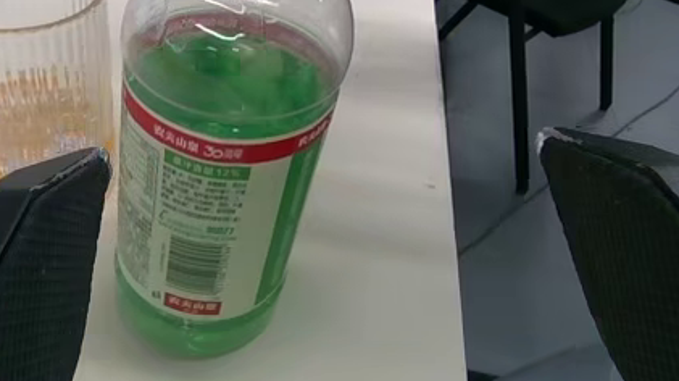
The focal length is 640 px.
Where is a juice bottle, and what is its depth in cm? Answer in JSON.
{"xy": [236, 41], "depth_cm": 16.2}
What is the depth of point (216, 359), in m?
0.224
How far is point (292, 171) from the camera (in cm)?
18.5
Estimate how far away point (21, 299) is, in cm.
6.7
